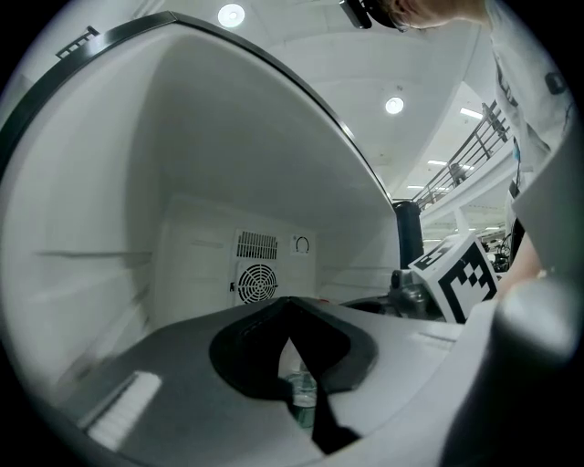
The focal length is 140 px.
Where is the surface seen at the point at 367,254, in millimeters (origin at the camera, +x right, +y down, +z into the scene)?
(176, 54, 280)

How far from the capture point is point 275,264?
28.2 cm

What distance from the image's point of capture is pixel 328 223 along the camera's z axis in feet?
1.013

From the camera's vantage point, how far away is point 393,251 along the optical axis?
23.9 centimetres

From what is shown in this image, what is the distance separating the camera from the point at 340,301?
0.987 feet

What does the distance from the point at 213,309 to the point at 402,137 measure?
695.9 centimetres

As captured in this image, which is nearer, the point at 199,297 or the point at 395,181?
the point at 199,297

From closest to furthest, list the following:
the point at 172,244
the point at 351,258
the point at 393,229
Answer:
the point at 172,244, the point at 393,229, the point at 351,258

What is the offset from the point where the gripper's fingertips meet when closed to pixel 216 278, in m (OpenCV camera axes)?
(-0.125, 0.027, 0.095)

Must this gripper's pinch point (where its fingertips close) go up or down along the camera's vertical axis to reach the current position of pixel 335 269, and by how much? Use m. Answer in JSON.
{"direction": "down", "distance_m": 0.048}

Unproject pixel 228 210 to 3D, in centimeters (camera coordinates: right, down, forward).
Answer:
(-10.7, -3.5, 23.4)

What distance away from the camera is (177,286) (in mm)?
163

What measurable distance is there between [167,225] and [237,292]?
0.157m

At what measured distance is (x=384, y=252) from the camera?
0.827 ft

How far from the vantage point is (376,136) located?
13.886 feet

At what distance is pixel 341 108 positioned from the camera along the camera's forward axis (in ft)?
11.651

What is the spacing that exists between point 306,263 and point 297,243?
5.7 cm

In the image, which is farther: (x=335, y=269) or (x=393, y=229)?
(x=335, y=269)

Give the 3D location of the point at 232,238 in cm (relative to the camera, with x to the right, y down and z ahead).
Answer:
(-9.9, 1.6, 23.3)

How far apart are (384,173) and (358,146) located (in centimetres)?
819.2

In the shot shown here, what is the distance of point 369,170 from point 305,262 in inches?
10.11

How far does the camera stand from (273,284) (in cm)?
26.9

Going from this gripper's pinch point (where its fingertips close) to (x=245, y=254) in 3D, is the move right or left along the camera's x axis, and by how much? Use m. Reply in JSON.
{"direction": "left", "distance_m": 0.086}

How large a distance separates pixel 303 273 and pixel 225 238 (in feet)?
0.659

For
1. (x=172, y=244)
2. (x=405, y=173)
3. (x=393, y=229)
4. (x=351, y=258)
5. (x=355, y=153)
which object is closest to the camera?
(x=355, y=153)

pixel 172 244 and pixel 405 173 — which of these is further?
pixel 405 173

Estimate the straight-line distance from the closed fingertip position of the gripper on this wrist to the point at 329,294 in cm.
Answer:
26.3
